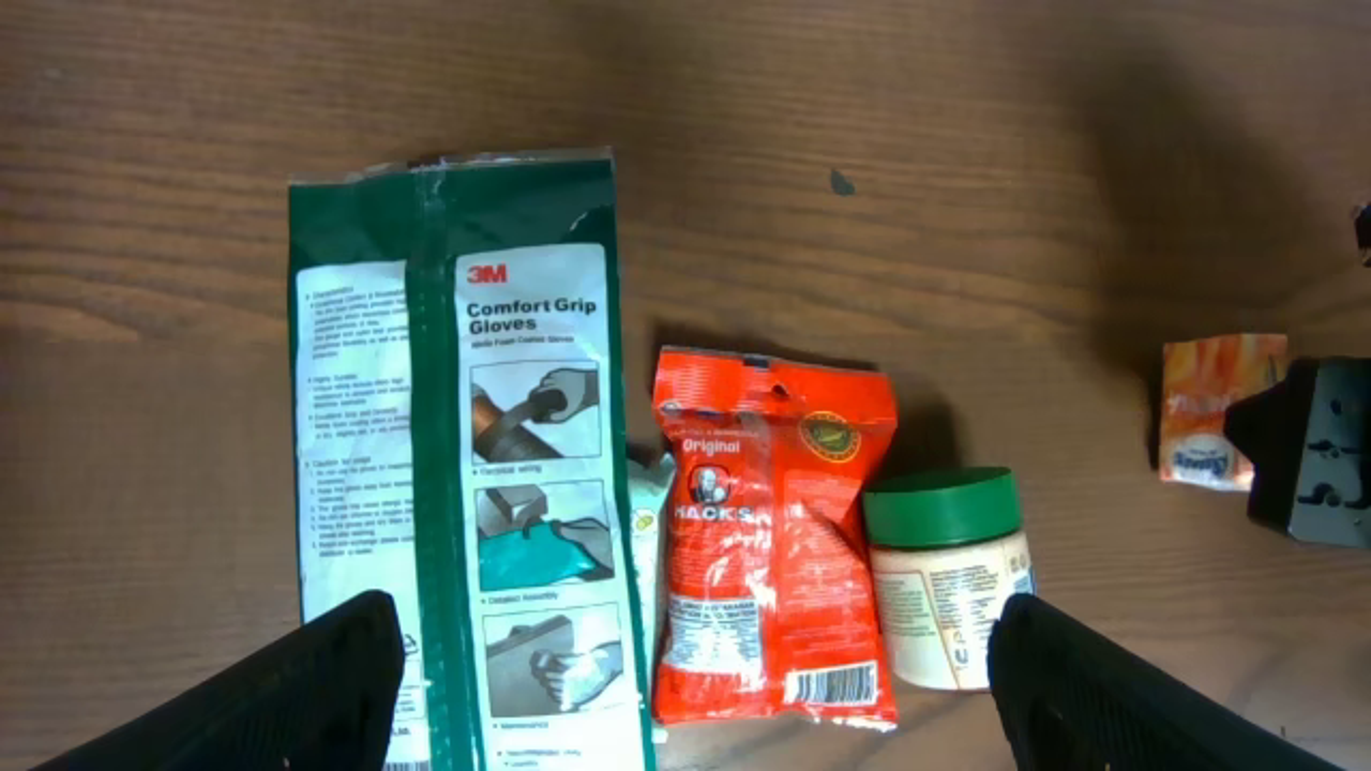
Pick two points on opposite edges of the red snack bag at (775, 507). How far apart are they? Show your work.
Physical size ≈ 15.1 cm
Opposite edges: (775, 360), (775, 712)
Size in pixels = 712 − 360 = 352 px
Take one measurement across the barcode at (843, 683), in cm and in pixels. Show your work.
Physical size ≈ 4.0 cm
Opposite edges: (787, 683), (875, 683)
Size in pixels = 875 − 787 = 88 px
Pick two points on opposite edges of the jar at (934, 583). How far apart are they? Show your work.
Physical size ≈ 6.2 cm
Opposite edges: (877, 591), (1030, 570)
Size in pixels = √((1030 − 877)² + (591 − 570)²) = 154 px
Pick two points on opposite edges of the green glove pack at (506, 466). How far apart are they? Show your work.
Physical size ≈ 12.9 cm
Opposite edges: (299, 482), (621, 458)
Size in pixels = √((621 − 299)² + (482 − 458)²) = 323 px
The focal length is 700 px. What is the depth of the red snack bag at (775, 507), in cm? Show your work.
Distance from the camera = focal length × physical size ÷ size in pixels = 700 × 15.1 ÷ 352 = 30.0 cm
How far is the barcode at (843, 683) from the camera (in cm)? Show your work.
Distance from the camera = focal length × physical size ÷ size in pixels = 700 × 4.0 ÷ 88 = 31.8 cm
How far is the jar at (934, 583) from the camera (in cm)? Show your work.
Distance from the camera = focal length × physical size ÷ size in pixels = 700 × 6.2 ÷ 154 = 28.2 cm
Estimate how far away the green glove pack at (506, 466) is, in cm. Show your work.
Distance from the camera = focal length × physical size ÷ size in pixels = 700 × 12.9 ÷ 323 = 28.0 cm
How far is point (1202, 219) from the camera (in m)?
0.399
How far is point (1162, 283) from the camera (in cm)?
38.8
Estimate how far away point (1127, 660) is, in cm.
7.3
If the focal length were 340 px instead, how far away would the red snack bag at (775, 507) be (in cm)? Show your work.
Distance from the camera = focal length × physical size ÷ size in pixels = 340 × 15.1 ÷ 352 = 14.6 cm
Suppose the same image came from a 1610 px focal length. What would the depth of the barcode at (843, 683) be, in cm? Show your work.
Distance from the camera = focal length × physical size ÷ size in pixels = 1610 × 4.0 ÷ 88 = 73.2 cm
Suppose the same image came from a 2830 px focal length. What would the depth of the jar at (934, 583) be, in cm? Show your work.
Distance from the camera = focal length × physical size ÷ size in pixels = 2830 × 6.2 ÷ 154 = 113.9 cm
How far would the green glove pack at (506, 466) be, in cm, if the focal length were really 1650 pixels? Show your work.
Distance from the camera = focal length × physical size ÷ size in pixels = 1650 × 12.9 ÷ 323 = 65.9 cm
